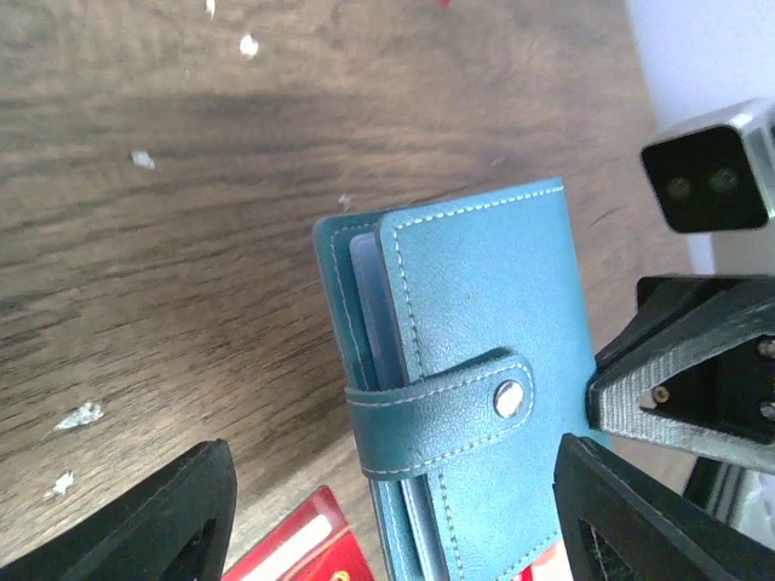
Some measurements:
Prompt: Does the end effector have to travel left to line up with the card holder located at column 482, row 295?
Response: no

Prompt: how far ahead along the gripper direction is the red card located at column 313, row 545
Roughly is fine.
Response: 4cm

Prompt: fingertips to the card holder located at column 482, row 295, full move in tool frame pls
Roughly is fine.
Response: 2cm to the right, then 2cm up, then 4cm forward

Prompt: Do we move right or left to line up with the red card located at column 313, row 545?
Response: left

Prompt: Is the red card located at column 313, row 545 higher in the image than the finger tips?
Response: no

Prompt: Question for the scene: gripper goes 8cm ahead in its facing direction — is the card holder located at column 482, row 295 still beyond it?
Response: no

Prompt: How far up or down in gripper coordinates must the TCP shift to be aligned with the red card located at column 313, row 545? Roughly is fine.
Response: 7cm down

